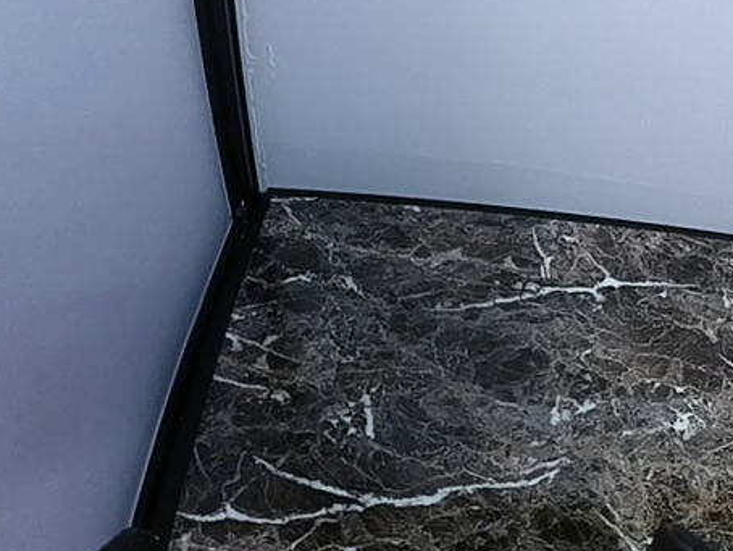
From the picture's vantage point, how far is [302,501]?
0.37 metres

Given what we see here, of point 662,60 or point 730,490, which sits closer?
point 730,490

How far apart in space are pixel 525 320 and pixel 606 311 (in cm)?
8.3

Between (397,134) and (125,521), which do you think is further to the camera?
(397,134)

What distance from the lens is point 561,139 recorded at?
53.5 cm

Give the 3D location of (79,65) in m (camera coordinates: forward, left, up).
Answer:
(0.289, 0.175, 0.125)

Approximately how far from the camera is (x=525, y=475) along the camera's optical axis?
382 mm

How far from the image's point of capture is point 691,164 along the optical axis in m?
0.53

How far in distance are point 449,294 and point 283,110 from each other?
0.833 ft

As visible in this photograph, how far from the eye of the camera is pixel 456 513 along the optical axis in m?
0.36

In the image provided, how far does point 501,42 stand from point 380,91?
0.418ft

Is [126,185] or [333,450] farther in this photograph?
[333,450]

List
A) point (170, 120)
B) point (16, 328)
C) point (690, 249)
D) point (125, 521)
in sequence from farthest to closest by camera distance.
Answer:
point (690, 249) → point (170, 120) → point (125, 521) → point (16, 328)

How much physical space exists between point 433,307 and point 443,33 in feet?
0.82

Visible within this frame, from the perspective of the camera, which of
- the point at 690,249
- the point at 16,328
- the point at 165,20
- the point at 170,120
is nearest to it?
the point at 16,328

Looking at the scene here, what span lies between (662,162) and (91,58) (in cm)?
54.3

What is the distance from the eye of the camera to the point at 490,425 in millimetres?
412

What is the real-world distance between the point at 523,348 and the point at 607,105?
10.09 inches

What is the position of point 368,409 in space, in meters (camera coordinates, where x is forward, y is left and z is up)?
(0.422, -0.001, -0.104)

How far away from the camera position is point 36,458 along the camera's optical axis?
0.848 ft

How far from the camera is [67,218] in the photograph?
0.968 ft

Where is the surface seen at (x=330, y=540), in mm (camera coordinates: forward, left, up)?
(352, 27, -182)

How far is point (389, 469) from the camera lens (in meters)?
0.39
